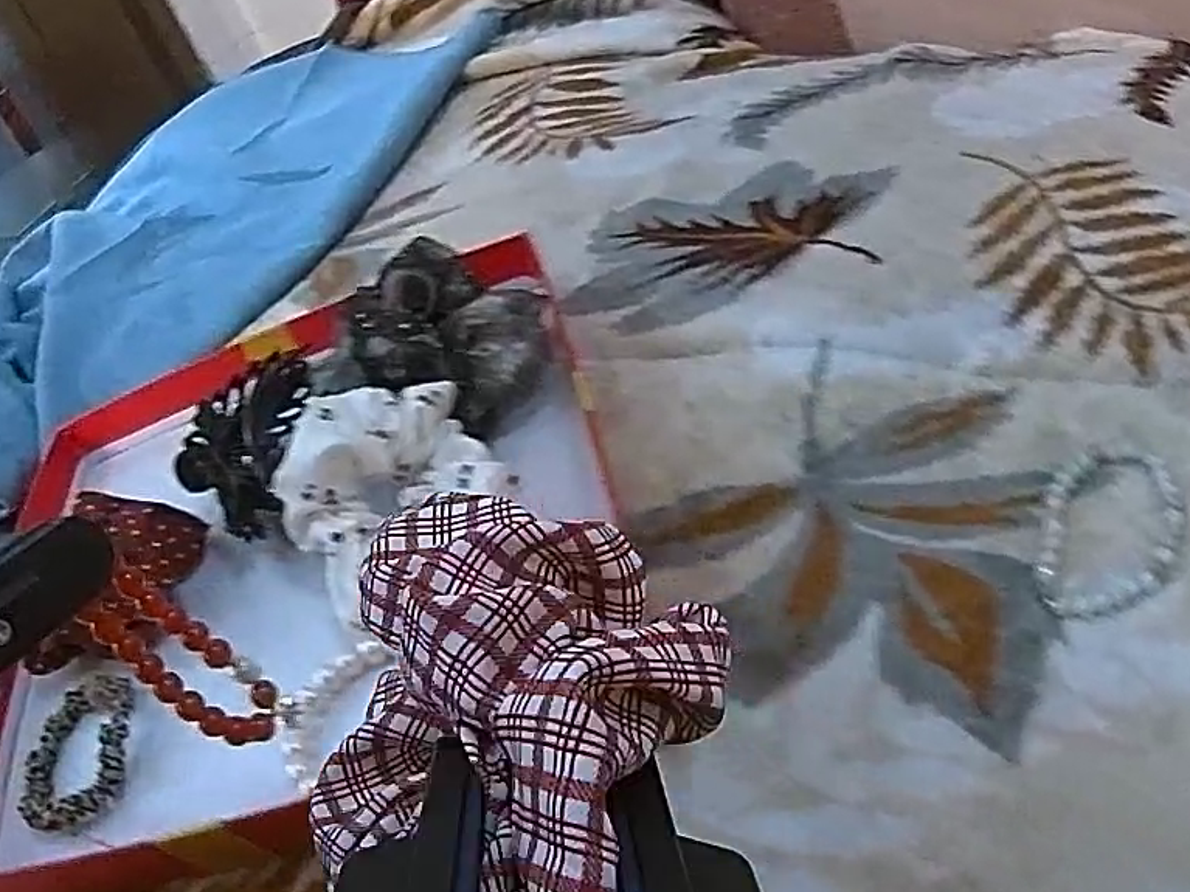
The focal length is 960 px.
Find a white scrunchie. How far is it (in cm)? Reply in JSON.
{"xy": [357, 439], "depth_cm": 30.5}
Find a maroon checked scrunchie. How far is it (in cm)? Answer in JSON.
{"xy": [529, 650], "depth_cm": 11.9}
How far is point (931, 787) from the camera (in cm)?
21.8
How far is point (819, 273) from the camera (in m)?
0.367
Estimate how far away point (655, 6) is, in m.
0.629
